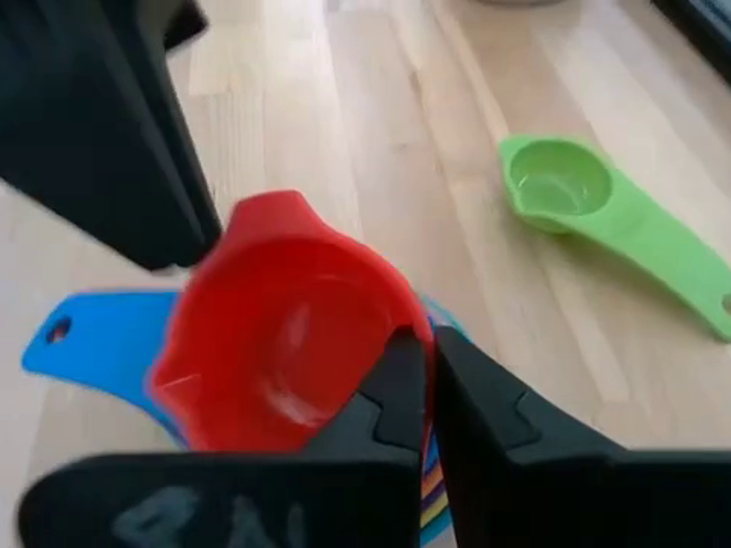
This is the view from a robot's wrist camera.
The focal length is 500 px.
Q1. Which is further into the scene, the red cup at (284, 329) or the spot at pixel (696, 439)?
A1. spot at pixel (696, 439)

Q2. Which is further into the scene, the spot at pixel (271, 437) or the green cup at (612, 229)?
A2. green cup at (612, 229)

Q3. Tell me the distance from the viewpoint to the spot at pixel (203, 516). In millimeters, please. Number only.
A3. 36

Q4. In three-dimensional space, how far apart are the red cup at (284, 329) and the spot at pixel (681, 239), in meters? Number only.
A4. 0.182

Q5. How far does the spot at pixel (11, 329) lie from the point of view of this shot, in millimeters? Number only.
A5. 222

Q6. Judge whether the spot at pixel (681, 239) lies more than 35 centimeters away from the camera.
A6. no

